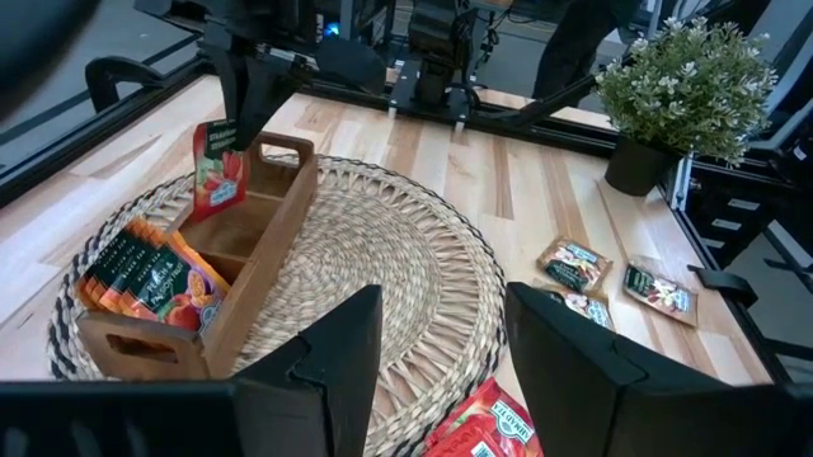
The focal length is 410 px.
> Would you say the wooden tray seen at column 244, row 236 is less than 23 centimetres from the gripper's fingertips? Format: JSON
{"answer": false}
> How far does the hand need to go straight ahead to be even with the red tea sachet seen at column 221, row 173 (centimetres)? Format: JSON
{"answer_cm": 21.5}
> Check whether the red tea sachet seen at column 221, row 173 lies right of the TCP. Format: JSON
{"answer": false}
